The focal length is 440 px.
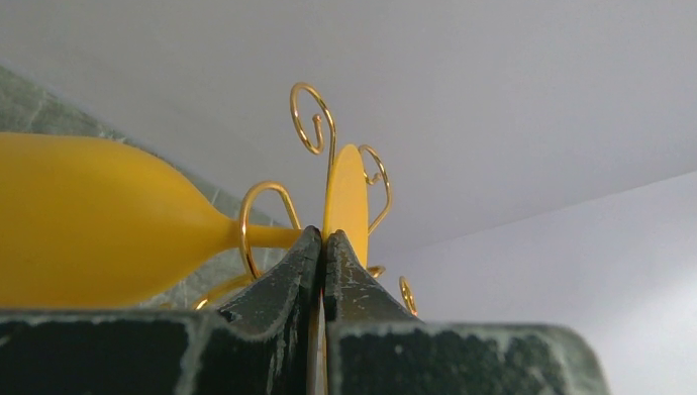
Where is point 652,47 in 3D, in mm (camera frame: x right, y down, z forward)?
(391, -193, 553)

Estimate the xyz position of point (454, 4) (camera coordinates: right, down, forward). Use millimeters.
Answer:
(114, -208, 462)

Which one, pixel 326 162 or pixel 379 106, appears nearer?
pixel 379 106

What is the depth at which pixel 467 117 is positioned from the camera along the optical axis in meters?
0.64

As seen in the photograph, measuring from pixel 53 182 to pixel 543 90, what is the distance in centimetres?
60.4

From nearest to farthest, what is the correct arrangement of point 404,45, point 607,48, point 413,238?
point 404,45 → point 607,48 → point 413,238

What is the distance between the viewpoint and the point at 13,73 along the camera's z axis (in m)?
0.45

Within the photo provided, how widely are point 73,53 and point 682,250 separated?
1.04 m

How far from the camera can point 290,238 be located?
16.7 centimetres

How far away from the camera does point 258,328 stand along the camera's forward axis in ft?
0.23

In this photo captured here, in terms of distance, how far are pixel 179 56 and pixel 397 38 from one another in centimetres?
24.7

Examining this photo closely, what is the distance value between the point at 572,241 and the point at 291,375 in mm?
995

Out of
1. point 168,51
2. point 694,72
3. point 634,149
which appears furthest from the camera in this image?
point 634,149

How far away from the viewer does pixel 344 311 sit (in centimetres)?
7.9

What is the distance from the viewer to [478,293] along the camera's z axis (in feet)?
3.21

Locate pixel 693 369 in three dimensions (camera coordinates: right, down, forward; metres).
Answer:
(0.605, 0.301, 0.771)

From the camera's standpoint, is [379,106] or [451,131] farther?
[451,131]

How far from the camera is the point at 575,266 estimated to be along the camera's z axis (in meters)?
0.91

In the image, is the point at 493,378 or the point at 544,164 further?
the point at 544,164

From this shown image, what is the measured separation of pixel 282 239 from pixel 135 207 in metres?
0.06

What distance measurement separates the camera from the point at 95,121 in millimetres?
531

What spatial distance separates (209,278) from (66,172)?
490 millimetres

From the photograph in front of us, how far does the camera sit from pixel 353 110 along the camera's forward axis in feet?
1.95
